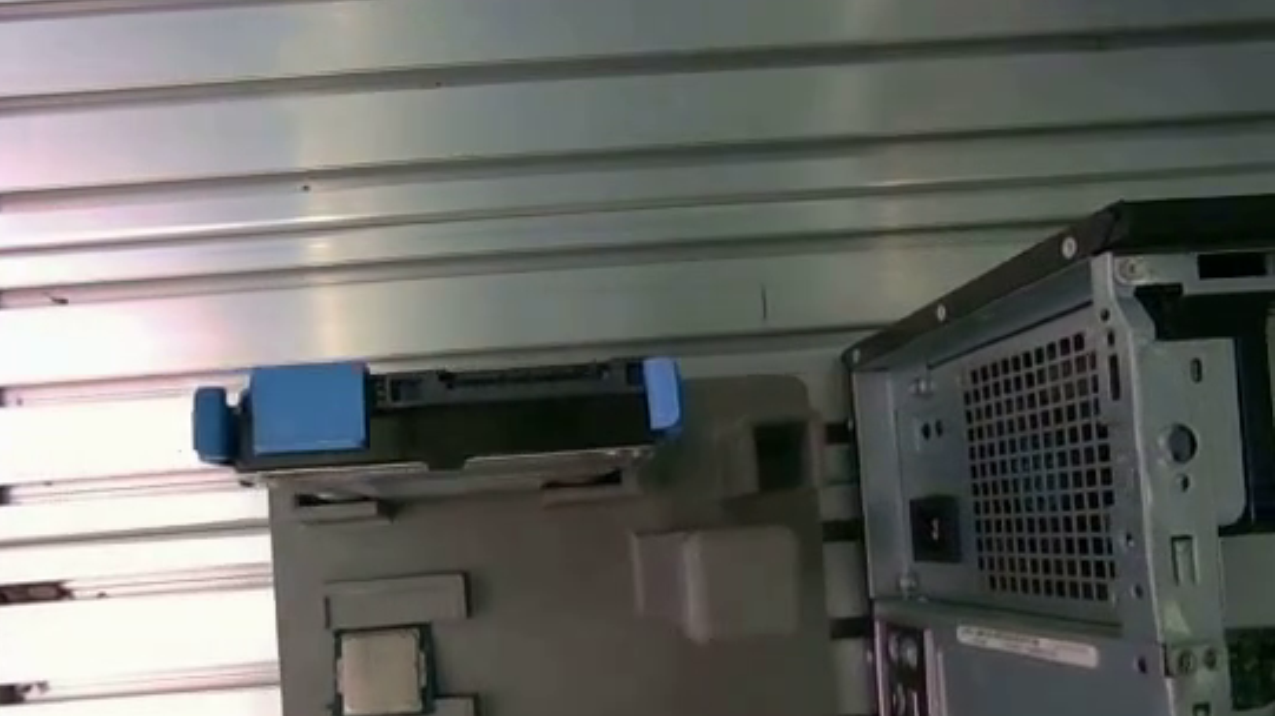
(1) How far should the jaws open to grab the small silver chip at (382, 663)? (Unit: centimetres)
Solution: 3.4
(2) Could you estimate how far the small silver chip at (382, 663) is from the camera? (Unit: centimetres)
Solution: 35.8
